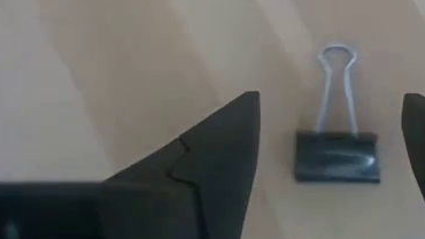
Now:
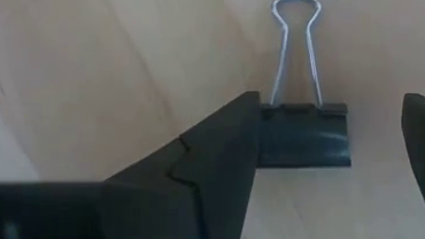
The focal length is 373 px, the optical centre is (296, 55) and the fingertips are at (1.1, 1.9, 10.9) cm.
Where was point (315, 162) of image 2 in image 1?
[347, 180]
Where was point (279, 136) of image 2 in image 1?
[319, 157]
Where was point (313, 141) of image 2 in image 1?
[346, 163]
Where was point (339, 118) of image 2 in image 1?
[369, 144]
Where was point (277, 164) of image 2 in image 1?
[315, 181]
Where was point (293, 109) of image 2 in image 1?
[332, 136]
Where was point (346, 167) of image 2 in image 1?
[375, 185]
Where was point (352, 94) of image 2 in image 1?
[381, 126]
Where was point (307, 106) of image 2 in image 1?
[344, 134]
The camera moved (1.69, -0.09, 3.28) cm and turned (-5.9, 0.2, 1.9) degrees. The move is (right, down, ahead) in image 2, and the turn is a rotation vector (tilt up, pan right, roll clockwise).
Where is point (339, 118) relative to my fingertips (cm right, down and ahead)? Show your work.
In image 1: (369, 144)
Lens distortion: small
With the camera's turn undone = (369, 144) rotated by (5.9, -0.2, -1.9) degrees = (369, 102)
Parallax in x = 369 - 339 = 30 px
Pixels from centre = 369 - 296 = 73 px
Depth = (focal length · move right - pixels from centre · move ahead) / parallax = (373 · 1.69 - 73 · 3.28) / 30 = (630.37 - 239.44) / 30 = 390.93 / 30 = 13.0 cm
Right of the camera = (x - centre x) · depth / focal length = (339 - 296) · 13.0 / 373 = 1.5 cm
Down from the camera = (y - centre y) · depth / focal length = (118 - 55) · 13.0 / 373 = 2.2 cm
Offset = (right, down, depth) - fingertips = (1.5, 2.2, 13.0) - (1.1, 1.9, 10.9) = (0.4, 0.3, 2.1) cm
Would closing now pinch that exact spot? no
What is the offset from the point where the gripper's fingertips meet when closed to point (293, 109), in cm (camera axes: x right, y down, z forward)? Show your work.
In image 1: (332, 136)
Lens distortion: small
With the camera's turn undone = (332, 136) rotated by (5.9, -0.2, -1.9) degrees = (332, 95)
Parallax in x = 332 - 293 = 39 px
Pixels from centre = 332 - 296 = 36 px
Depth = (focal length · move right - pixels from centre · move ahead) / parallax = (373 · 1.69 - 36 · 3.28) / 39 = (630.37 - 118.08) / 39 = 512.29 / 39 = 13.1 cm
Right of the camera = (x - centre x) · depth / focal length = (293 - 296) · 13.1 / 373 = -0.1 cm
Down from the camera = (y - centre y) · depth / focal length = (109 - 55) · 13.1 / 373 = 1.9 cm
Offset = (right, down, depth) - fingertips = (-0.1, 1.9, 13.1) - (1.1, 1.9, 10.9) = (-1.2, 0.0, 2.2) cm
Would closing now pinch that exact spot? no
